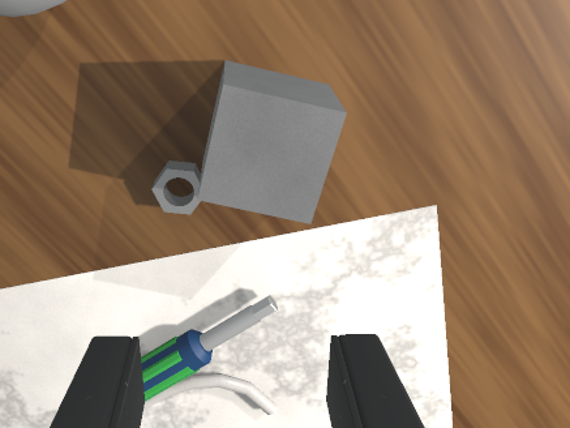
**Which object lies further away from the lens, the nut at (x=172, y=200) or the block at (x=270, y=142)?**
nut

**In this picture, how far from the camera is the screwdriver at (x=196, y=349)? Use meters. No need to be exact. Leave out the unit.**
0.27

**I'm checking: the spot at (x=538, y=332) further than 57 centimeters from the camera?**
no

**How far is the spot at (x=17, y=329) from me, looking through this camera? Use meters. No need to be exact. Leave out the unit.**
0.28

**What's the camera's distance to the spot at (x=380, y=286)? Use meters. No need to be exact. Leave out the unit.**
0.28

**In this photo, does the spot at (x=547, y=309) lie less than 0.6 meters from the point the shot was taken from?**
yes

